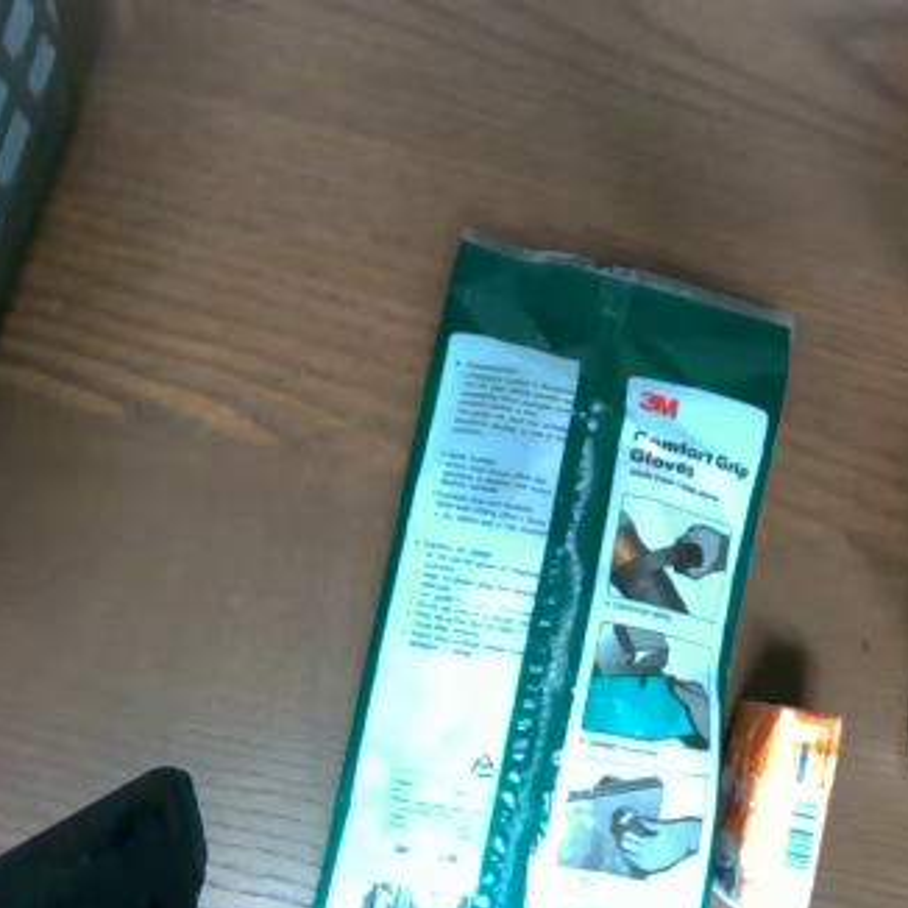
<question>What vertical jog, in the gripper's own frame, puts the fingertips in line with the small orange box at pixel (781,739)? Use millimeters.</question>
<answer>Down by 146 mm.</answer>
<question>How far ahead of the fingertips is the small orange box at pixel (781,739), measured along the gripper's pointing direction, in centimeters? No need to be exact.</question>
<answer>18 cm.</answer>
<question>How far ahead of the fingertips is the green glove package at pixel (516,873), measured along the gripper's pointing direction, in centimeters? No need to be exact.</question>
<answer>15 cm.</answer>
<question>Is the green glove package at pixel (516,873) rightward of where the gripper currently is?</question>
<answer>Nope.</answer>
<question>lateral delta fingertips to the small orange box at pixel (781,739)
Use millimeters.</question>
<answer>Right by 74 mm.</answer>
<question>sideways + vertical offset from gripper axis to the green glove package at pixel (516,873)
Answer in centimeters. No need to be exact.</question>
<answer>Left by 2 cm and down by 18 cm.</answer>
